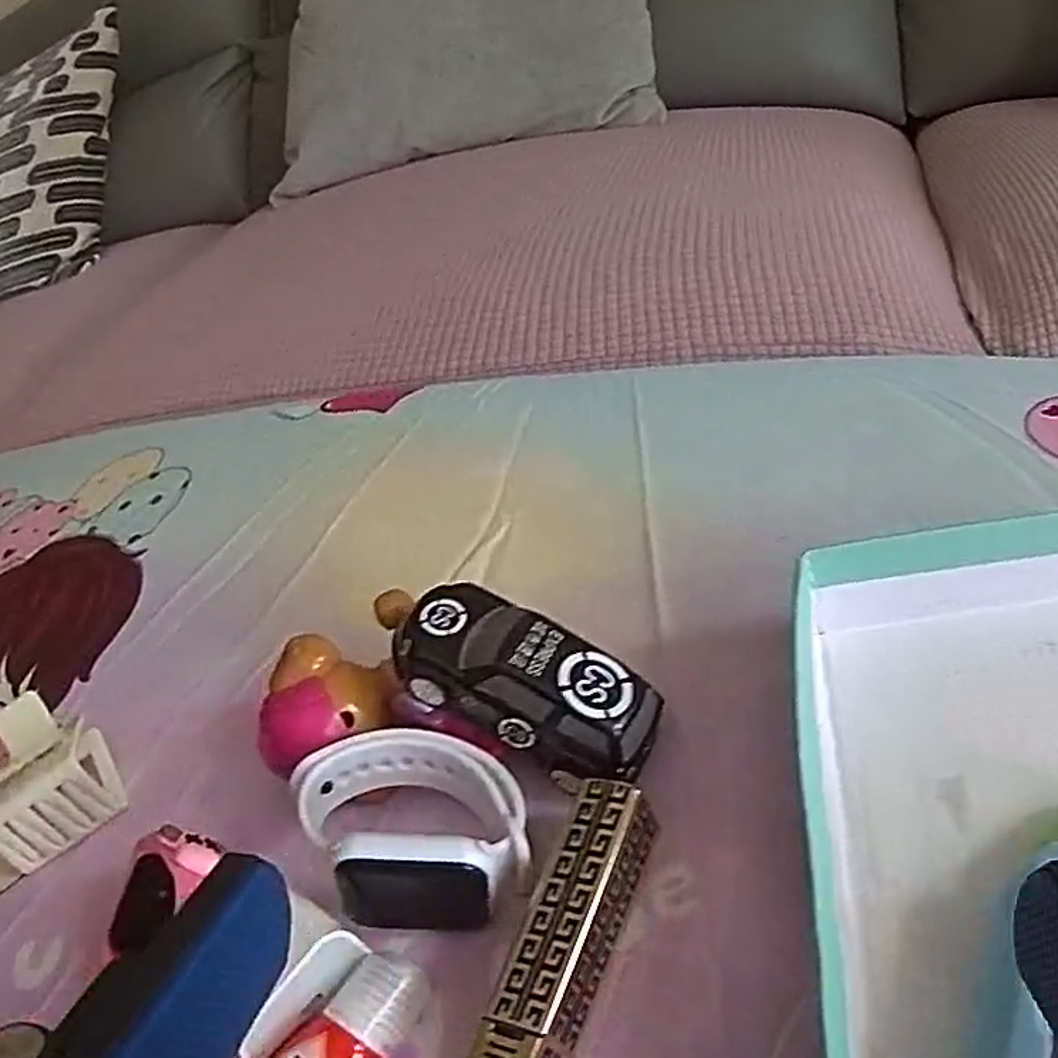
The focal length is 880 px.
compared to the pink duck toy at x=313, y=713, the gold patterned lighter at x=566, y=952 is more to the right in this shot.
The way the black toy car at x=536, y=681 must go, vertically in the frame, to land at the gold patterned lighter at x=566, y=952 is down.
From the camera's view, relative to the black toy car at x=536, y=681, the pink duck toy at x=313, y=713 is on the left.
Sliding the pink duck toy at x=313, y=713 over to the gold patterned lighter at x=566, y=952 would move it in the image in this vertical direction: down.
